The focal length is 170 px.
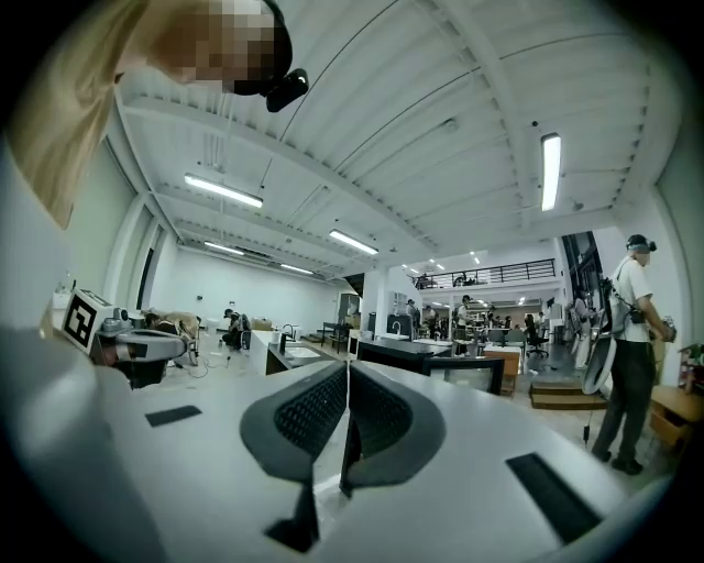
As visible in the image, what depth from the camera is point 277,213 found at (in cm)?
305.7

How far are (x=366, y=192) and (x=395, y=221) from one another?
0.724m

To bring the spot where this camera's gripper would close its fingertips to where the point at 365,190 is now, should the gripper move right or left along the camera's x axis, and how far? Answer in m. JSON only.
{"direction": "right", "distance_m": 0.217}

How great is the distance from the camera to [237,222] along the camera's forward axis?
3.541 meters

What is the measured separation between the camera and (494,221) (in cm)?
237.2

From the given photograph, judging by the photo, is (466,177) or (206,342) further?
(206,342)

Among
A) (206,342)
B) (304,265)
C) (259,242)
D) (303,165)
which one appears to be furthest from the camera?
(304,265)

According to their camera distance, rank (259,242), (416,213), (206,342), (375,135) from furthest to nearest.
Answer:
(259,242) > (206,342) > (416,213) > (375,135)

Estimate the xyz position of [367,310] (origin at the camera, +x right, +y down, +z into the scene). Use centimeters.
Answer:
(51.4, 100.5, 508.8)

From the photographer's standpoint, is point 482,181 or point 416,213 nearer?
point 482,181

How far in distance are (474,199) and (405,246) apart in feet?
6.763

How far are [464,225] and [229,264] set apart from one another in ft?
22.583

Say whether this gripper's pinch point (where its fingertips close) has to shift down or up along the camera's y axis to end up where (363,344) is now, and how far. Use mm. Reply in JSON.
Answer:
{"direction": "down", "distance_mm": 304}

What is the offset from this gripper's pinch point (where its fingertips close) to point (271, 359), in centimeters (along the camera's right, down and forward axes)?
(-94.5, 90.1, 162.2)

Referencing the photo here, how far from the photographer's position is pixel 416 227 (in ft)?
10.048

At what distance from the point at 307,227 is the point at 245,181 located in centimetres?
161.9

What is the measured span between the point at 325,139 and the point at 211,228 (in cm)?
443.7

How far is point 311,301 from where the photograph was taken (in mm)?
5546

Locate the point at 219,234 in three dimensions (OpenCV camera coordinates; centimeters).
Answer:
(-393.1, -130.8, 405.9)

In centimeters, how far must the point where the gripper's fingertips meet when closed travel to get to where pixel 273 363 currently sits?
206.7

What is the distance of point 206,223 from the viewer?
11.618 ft

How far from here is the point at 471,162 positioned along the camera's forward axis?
1.440 m

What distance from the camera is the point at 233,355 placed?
122.09 inches

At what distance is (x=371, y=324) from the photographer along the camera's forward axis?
16.349 feet

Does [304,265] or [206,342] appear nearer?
[206,342]

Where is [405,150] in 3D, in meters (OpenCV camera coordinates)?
(0.598, -1.431, 1.514)

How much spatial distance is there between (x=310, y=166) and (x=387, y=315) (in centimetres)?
407.5
